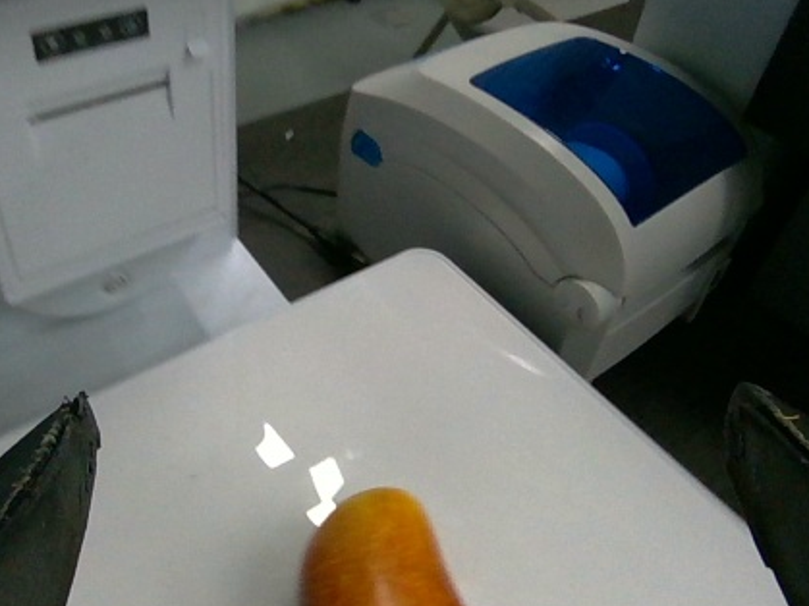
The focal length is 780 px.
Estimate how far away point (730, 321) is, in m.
0.585
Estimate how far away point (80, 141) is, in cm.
33.2
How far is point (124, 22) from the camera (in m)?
0.315
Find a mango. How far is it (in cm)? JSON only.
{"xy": [389, 605], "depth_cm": 26.1}
